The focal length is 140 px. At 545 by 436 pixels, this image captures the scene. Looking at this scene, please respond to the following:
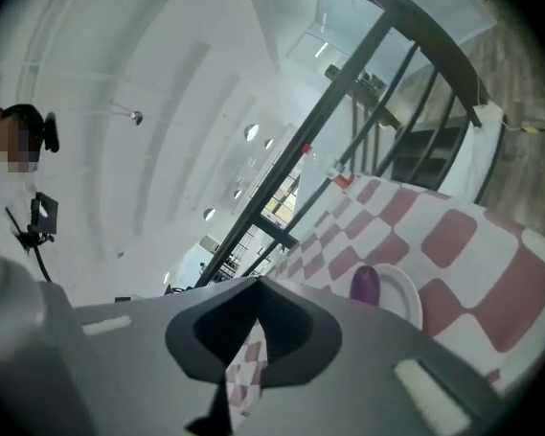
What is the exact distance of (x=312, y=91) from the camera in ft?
8.135

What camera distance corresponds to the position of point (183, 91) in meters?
2.131

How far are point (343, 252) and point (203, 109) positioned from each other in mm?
4303

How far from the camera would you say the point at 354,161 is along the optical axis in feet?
5.906

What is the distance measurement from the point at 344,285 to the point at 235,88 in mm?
4951

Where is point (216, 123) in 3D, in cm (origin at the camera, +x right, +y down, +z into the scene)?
(-162.4, -283.2, 362.6)

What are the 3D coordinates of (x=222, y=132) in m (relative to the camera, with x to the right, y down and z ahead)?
(-1.605, -2.801, 4.129)

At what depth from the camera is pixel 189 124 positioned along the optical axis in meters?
2.858

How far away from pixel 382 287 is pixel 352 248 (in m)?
0.137

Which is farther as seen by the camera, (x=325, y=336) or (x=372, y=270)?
(x=372, y=270)

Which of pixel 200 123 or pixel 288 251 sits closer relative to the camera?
pixel 288 251

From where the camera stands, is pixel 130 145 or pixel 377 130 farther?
pixel 130 145

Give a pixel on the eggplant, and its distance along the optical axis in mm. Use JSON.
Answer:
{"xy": [365, 284], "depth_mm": 204}

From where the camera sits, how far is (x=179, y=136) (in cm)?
284.5

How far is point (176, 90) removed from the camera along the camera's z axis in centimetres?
199.1

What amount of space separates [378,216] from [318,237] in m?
0.248

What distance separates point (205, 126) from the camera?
3368 millimetres

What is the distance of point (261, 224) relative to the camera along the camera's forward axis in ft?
2.540
